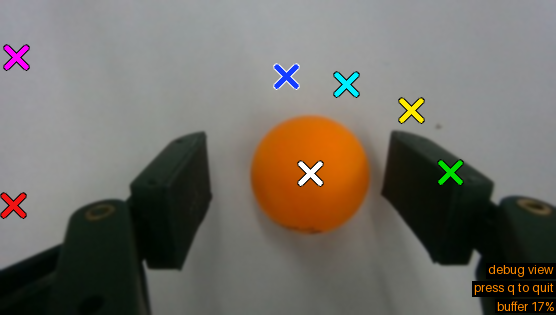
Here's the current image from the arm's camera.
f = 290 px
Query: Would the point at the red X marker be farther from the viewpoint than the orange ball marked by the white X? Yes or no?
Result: yes
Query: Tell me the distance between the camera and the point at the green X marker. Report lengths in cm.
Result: 6.8 cm.
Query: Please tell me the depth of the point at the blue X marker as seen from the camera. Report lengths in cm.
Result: It's roughly 12.4 cm from the lens.
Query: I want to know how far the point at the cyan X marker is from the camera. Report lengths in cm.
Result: About 12.2 cm.
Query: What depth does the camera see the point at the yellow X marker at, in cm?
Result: About 11.8 cm.
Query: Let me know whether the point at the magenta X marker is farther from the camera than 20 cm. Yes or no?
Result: no
